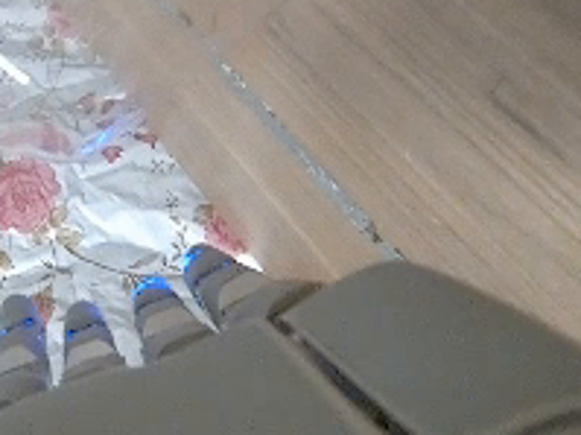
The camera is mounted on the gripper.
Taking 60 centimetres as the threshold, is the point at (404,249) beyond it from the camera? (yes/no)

no

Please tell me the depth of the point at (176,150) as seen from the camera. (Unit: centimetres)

Along the camera's viewing axis, the point at (176,150) is 58.9 centimetres out.

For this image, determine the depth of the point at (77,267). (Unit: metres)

Relative to the camera, the point at (77,267) sits at a depth of 0.593 metres.

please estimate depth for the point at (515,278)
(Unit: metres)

The estimated depth of the point at (515,278) from the camera is 0.253 metres.

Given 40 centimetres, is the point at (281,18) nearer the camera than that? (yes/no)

yes

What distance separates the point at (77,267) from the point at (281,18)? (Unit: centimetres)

The vector from the point at (77,267) to the point at (281,18) has a length of 39.7 centimetres.

